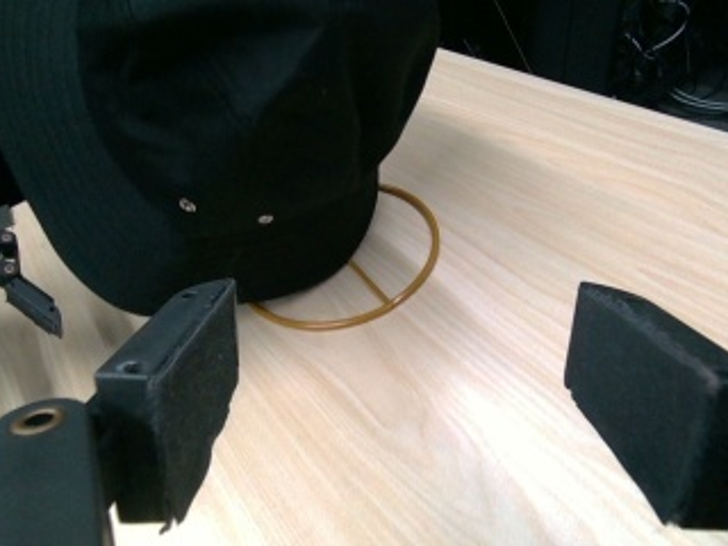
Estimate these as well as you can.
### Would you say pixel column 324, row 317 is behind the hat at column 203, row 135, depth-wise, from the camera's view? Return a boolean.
true

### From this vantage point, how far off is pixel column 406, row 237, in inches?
Roughly 15in from the viewpoint.

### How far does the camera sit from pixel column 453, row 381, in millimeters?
Maybe 289mm.

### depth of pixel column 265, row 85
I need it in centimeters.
It's roughly 19cm from the lens.

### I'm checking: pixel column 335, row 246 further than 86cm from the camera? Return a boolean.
false

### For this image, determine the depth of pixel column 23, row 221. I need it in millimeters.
The depth is 490mm.

